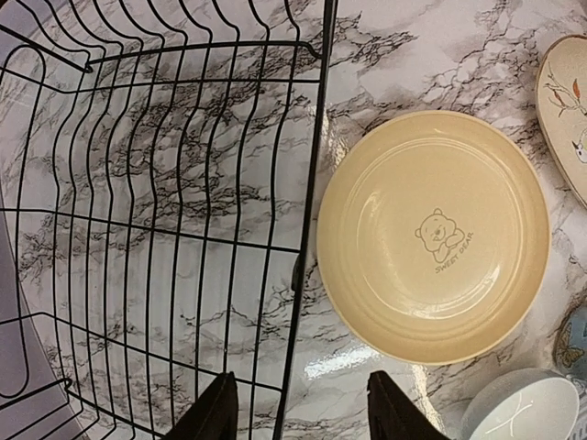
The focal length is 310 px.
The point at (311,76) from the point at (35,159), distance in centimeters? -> I get 35.4 cm.
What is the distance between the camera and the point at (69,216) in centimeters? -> Close to 26.2 cm.
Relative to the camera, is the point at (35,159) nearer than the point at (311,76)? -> no
